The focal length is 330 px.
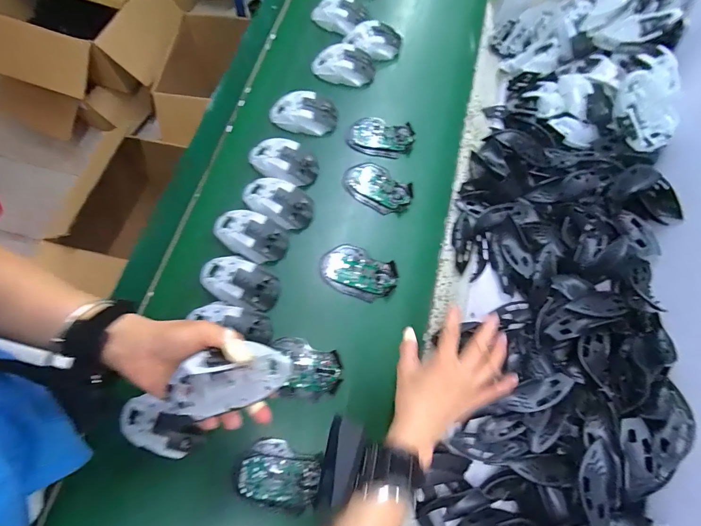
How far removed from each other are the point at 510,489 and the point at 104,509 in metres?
0.539

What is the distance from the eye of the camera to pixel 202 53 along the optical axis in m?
1.292

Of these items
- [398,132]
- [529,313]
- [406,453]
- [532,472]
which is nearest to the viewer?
[406,453]

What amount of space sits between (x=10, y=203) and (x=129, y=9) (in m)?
0.988

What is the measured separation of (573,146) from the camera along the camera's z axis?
0.558 meters

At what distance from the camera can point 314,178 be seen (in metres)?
0.555

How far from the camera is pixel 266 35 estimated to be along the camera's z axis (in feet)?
2.175

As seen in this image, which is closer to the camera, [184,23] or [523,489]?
[523,489]

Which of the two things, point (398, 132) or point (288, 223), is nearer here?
point (288, 223)

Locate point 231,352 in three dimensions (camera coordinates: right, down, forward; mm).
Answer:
(-110, 82, 309)

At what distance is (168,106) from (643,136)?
1379 millimetres

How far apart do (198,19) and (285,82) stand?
2.742ft

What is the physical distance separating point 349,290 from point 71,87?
4.959 ft

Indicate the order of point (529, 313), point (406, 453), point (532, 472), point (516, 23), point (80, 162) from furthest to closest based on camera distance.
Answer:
point (80, 162) → point (516, 23) → point (529, 313) → point (532, 472) → point (406, 453)

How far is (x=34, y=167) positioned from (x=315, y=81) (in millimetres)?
1445

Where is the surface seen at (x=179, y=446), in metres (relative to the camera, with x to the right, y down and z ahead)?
(-0.208, 0.224, 0.407)

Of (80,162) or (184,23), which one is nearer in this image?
(184,23)

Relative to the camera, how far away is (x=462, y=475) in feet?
1.395

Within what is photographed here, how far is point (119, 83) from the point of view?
123.9cm

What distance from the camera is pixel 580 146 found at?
1.808ft

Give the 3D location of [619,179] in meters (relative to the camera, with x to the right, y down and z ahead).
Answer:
(0.395, -0.123, 0.491)

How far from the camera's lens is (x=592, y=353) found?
1.390 ft

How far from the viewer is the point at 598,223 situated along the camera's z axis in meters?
0.483
